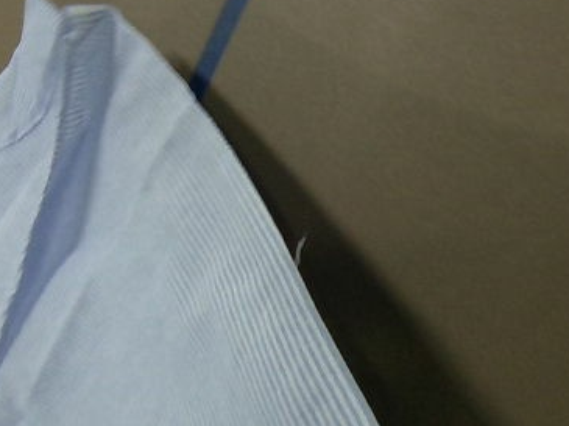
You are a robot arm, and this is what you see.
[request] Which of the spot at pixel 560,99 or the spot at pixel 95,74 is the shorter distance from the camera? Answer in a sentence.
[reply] Between the spot at pixel 560,99 and the spot at pixel 95,74, the lens is nearest to the spot at pixel 560,99.
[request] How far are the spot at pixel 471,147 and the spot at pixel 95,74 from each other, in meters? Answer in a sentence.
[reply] The actual distance between the spot at pixel 471,147 and the spot at pixel 95,74 is close to 0.159 m.
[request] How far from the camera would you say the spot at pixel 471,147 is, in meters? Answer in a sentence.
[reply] The spot at pixel 471,147 is at a depth of 0.234 m.
